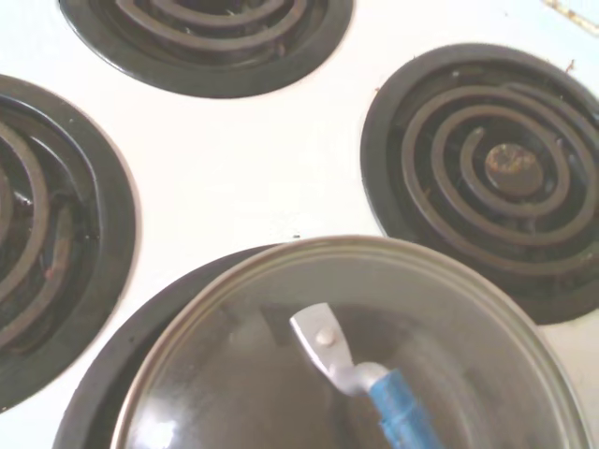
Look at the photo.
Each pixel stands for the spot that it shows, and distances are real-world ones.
Between pixel [350, 159] and pixel [34, 46], the distance is 20.0 cm.
The distance between the camera and pixel [34, 46] comes out to 33.6 cm.
From the camera's viewpoint, the closer of pixel [95, 386] and pixel [274, 151] is pixel [95, 386].
Between pixel [441, 131] and pixel [274, 151], the distance is 10.7 cm.
From the look of it, pixel [350, 159] is 35.0 cm from the camera.
Measured from the camera, pixel [441, 131] is 35.7 cm away.
